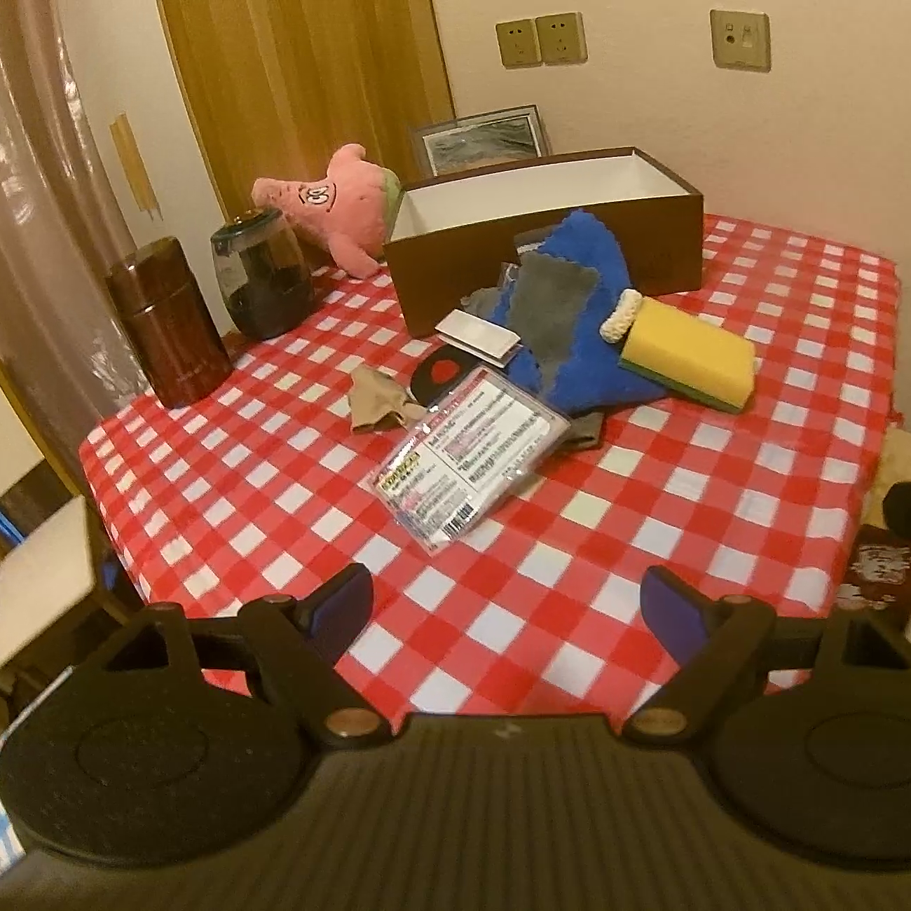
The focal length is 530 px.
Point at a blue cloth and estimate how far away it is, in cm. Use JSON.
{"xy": [593, 279], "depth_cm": 45.3}
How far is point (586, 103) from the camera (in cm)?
71.8
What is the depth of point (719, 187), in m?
0.683
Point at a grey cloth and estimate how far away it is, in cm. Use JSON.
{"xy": [555, 308], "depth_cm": 46.0}
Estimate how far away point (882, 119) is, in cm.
44.7
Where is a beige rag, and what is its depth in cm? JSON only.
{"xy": [376, 403], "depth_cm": 45.2}
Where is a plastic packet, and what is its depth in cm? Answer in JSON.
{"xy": [469, 456], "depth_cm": 39.4}
